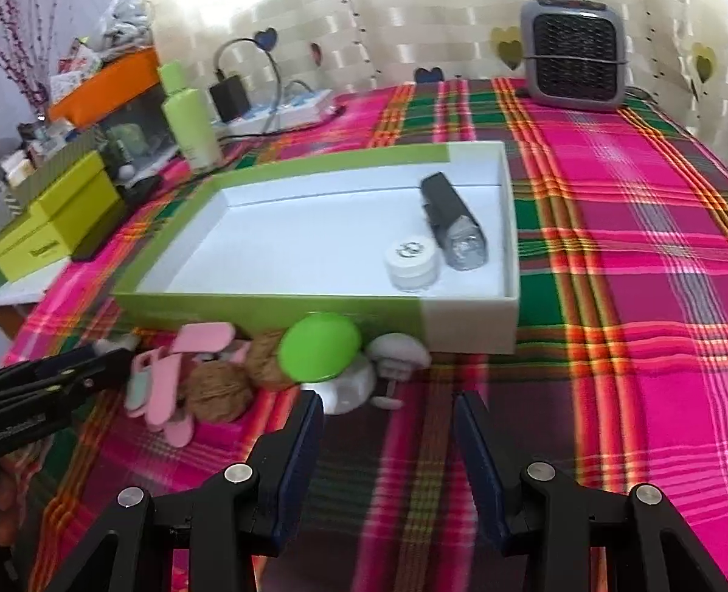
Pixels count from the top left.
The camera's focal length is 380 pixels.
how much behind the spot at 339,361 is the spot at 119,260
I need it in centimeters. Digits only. 18.9
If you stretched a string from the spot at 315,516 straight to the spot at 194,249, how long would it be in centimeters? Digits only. 23.3
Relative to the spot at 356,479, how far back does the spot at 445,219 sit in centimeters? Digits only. 5.7
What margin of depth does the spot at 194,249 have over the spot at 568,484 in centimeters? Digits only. 21.7
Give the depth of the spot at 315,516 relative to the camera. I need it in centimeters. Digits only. 12.4
